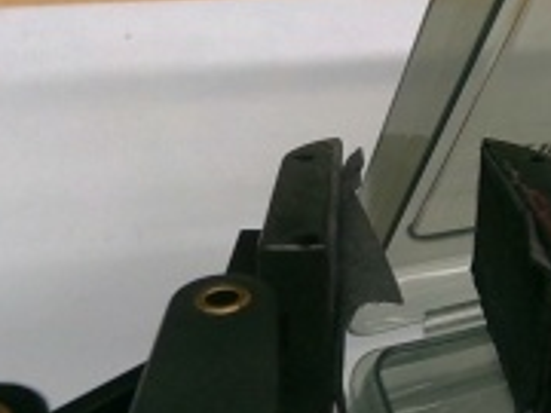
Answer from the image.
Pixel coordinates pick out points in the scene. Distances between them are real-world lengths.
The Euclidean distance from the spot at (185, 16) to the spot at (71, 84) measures 2 in.
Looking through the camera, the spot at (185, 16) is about 8 in away.
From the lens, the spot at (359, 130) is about 8 in away.
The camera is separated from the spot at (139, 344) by 6 in.
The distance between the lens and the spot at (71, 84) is 8 in.
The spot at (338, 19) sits 9 in from the camera.
